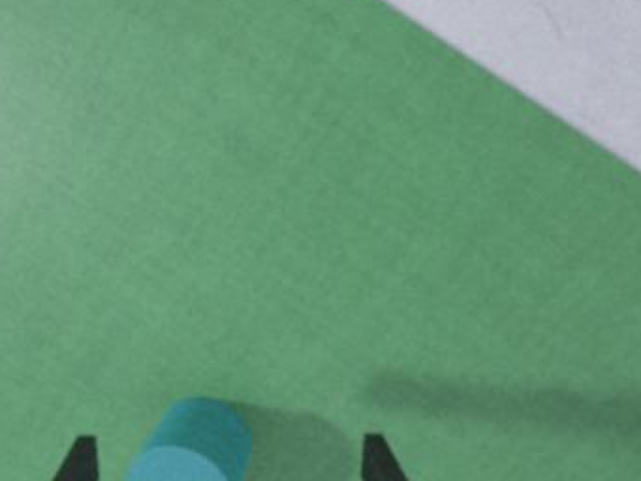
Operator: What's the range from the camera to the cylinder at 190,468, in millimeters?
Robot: Maybe 147 mm.
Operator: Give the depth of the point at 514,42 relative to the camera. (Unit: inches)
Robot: That's 6 in.
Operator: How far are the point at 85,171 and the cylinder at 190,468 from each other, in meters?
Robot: Around 0.09 m.
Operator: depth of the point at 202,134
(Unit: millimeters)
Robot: 151 mm, roughly.
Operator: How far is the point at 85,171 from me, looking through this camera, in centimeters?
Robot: 16 cm from the camera.
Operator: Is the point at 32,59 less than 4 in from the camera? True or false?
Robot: false
